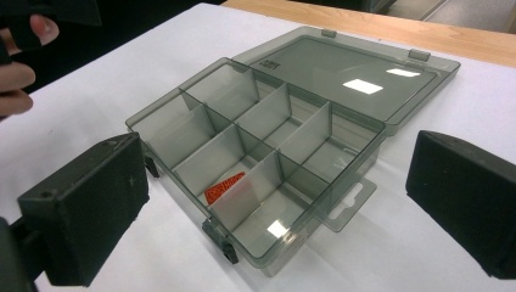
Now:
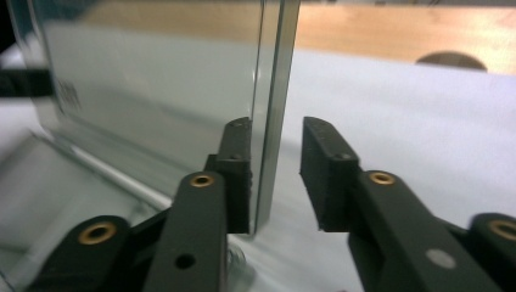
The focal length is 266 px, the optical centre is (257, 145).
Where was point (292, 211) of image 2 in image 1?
[402, 135]
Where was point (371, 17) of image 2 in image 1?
[473, 37]
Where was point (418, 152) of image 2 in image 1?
[501, 117]
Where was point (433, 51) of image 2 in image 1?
out of view
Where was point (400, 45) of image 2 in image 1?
[496, 59]
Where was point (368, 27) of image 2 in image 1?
[468, 43]
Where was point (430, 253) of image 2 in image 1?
on the gripper
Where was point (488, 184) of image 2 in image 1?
out of view
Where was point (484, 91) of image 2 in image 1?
out of view
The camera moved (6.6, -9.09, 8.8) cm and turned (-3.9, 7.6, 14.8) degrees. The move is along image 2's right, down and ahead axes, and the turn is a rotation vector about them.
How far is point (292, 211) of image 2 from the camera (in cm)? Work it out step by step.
In image 1: (402, 135)
Lens distortion: small
With the camera's turn undone = (402, 135) rotated by (3.9, -7.6, -14.8) degrees = (351, 87)
Parallax in y = 87 − 211 = -124 px
Pixels from centre = 87 − 145 = -58 px
Depth = (focal length × move down − pixels from centre × move ahead) / parallax = (266 × (-9.09) − (-58) × 8.8) / (-124) = (-2417.94 − (-510.4)) / (-124) = -1907.54 / (-124) = 15.4 cm
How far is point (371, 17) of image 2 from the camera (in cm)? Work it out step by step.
In image 1: (473, 37)
Lens distortion: small
With the camera's turn undone = (473, 37) rotated by (3.9, -7.6, -14.8) degrees = (393, -20)
Parallax in y = -20 − 17 = -37 px
Pixels from centre = -20 − 145 = -165 px
Depth = (focal length × move down − pixels from centre × move ahead) / parallax = (266 × (-9.09) − (-165) × 8.8) / (-37) = (-2417.94 − (-1452)) / (-37) = -965.94 / (-37) = 26.1 cm
